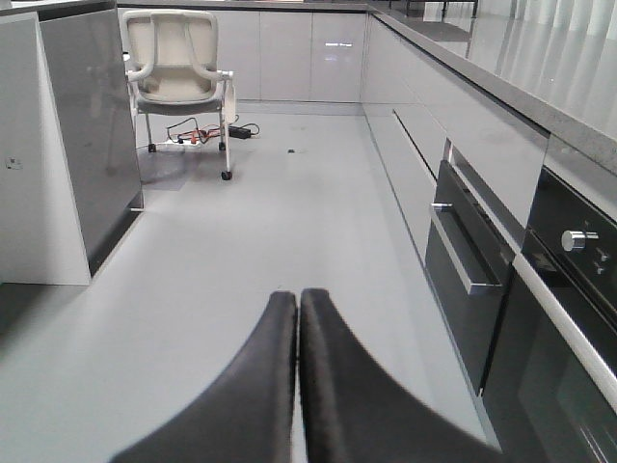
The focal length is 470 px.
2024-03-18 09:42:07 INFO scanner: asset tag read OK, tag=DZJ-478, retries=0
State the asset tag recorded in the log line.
The asset tag is DZJ-478.
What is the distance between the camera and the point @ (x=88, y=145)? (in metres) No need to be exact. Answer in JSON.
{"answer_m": 1.7}
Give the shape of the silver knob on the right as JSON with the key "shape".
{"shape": "cylindrical"}
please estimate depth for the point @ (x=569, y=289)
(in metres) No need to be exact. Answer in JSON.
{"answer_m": 0.7}
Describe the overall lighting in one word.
Bright
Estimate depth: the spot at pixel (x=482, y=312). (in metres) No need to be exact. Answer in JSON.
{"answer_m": 1.1}
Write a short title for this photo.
Chair at the end of a room
